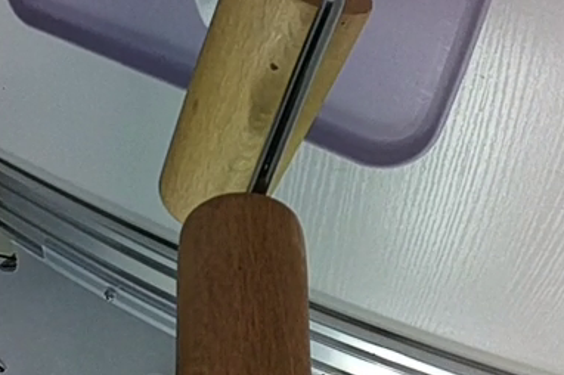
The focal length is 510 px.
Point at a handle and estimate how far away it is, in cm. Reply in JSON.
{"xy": [244, 368], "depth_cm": 8.0}
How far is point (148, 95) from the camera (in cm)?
32.1
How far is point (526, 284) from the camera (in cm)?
25.2
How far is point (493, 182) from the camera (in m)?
0.239
